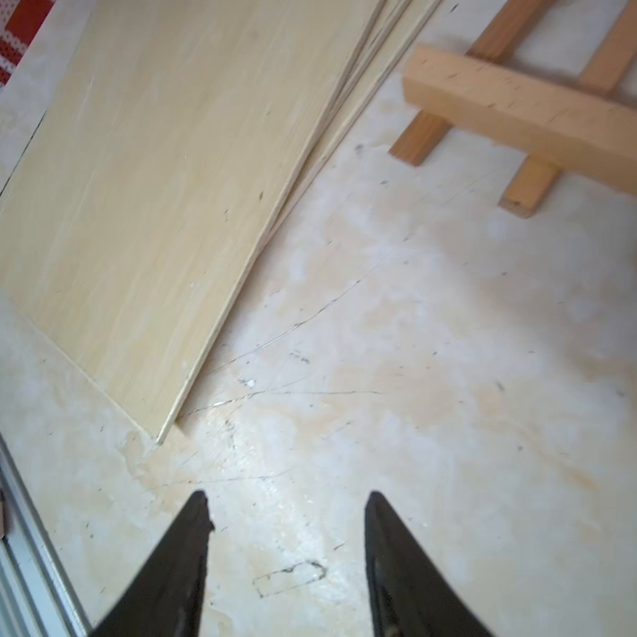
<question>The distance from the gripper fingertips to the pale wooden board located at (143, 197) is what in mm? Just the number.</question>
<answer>296</answer>
